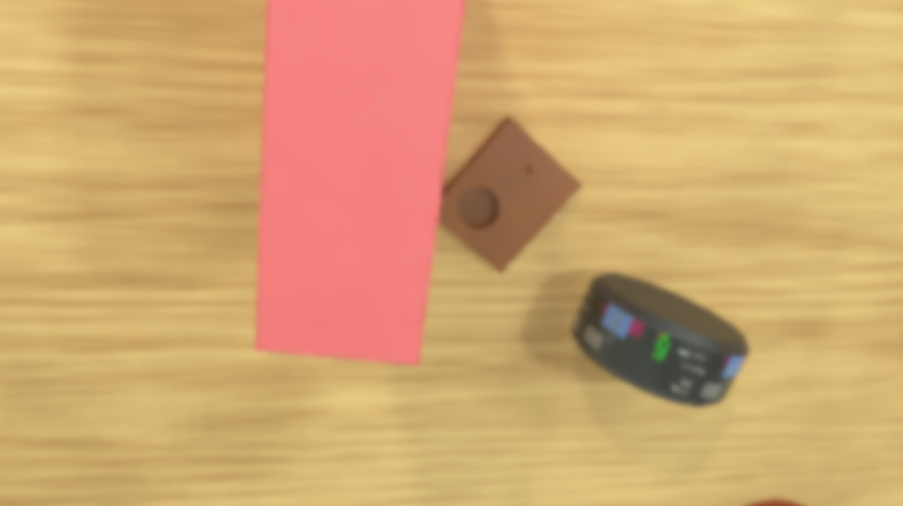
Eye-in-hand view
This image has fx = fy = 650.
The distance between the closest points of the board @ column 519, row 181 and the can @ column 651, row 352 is 4 cm.
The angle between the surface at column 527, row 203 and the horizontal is 0°.
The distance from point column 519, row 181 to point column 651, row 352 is 11 cm.
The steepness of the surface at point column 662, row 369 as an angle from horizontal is 17°.
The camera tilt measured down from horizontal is 74°.
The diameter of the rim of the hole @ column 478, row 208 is 2 cm.
